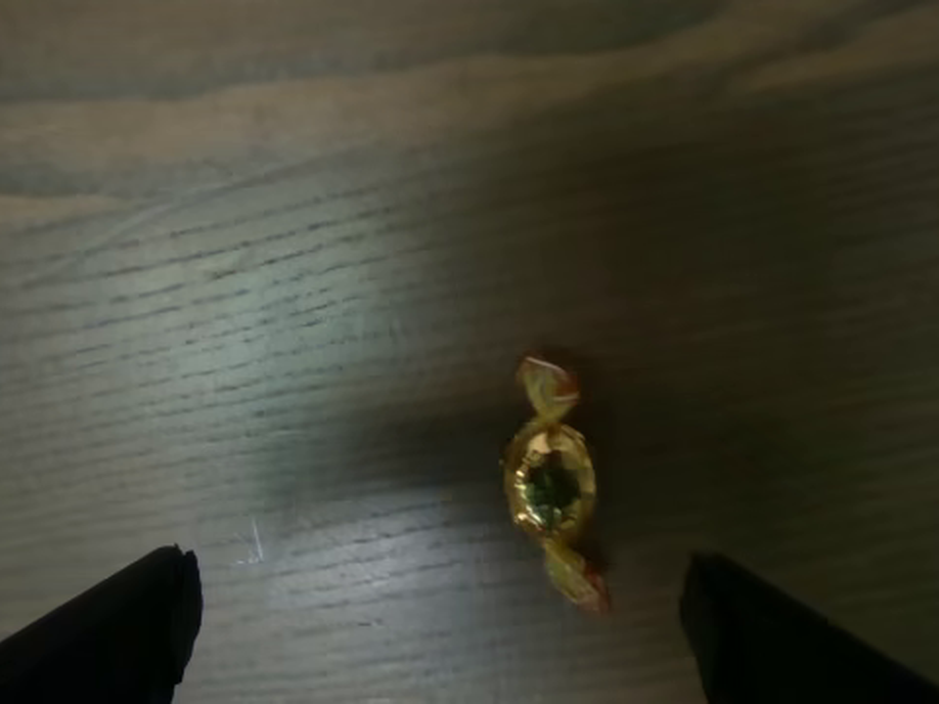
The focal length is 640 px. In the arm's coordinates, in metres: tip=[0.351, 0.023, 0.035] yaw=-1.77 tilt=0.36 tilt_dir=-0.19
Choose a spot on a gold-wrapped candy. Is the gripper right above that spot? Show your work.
Gold-wrapped candy: pixel (550, 472)
Going straight down, the gripper lands at: (452, 458)
Gap right in the image ≈ 0.021 m
Gap up in the image ≈ 0.002 m
Image right, in the arm's axes = (cos(yaw), sin(yaw)) = (cos(-1.77), sin(-1.77)) = (-0.198, -0.980)
Image up, in the arm's axes = (-sin(yaw), cos(yaw)) = (0.980, -0.198)
Move = gap right · image right + gap up · image up = 0.021 · (-0.198, -0.980) + 0.002 · (0.980, -0.198) = (-0.002, -0.021) m
Goal = tip + move = (0.351, 0.023) + (-0.002, -0.021) = (0.349, 0.002) m
Length of the move = √((-0.002)² + (-0.021)²) = 0.021 m
Lined up (within 0.02 m)? 0.021 ≥ 0.02, so no
